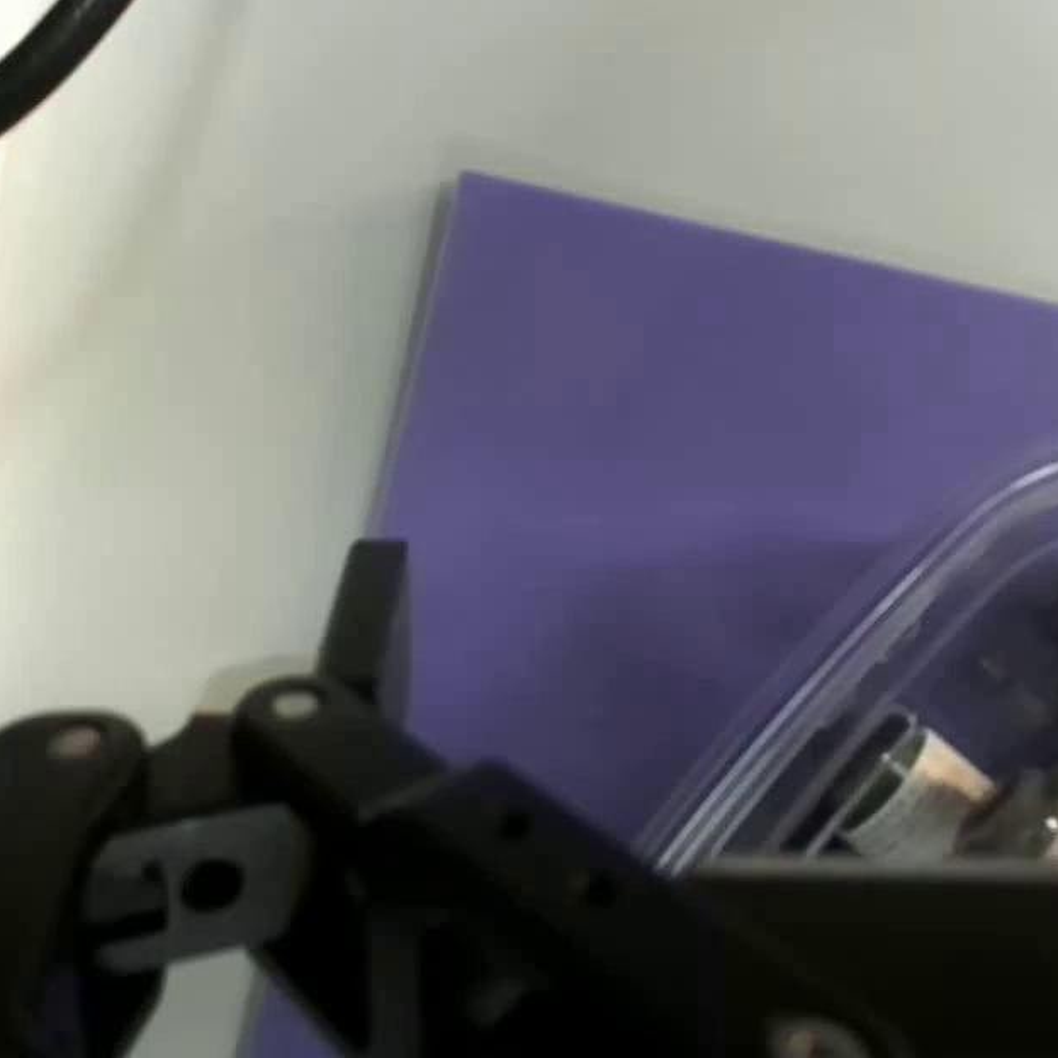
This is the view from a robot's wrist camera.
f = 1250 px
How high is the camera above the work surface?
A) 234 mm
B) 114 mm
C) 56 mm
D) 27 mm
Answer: A
